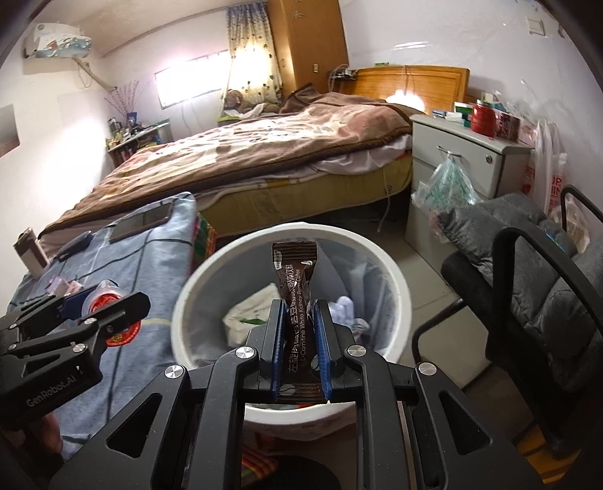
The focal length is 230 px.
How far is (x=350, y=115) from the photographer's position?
0.980 metres

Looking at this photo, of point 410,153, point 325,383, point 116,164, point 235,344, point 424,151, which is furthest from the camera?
point 116,164

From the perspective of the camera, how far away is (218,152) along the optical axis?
98.2 centimetres

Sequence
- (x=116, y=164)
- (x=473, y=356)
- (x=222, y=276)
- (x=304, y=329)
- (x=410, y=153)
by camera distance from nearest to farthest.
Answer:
1. (x=304, y=329)
2. (x=222, y=276)
3. (x=473, y=356)
4. (x=410, y=153)
5. (x=116, y=164)

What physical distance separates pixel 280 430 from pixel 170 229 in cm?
33.7

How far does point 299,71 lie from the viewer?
5.350 ft

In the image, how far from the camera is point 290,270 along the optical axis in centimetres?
12.8

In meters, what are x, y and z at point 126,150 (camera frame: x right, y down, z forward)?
(-1.954, -1.154, 1.971)

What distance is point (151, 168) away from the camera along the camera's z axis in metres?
1.082

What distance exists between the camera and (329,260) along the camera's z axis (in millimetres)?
305

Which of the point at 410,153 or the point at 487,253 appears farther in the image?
the point at 410,153

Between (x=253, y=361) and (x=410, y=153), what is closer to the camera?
(x=253, y=361)

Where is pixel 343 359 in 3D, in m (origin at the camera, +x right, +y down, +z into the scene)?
(0.017, 0.038, 0.075)

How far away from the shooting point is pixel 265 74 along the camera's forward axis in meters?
2.100

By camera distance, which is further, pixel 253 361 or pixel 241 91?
pixel 241 91

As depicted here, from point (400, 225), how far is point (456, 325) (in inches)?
21.59

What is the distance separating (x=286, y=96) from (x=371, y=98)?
1139mm

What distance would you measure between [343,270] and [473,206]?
0.327 m

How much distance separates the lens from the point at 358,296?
289 millimetres

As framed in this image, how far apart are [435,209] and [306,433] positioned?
713 mm

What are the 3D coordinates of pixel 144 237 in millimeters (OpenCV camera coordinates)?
(-262, -23, 340)

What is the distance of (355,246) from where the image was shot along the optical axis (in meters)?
0.267

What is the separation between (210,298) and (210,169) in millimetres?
623
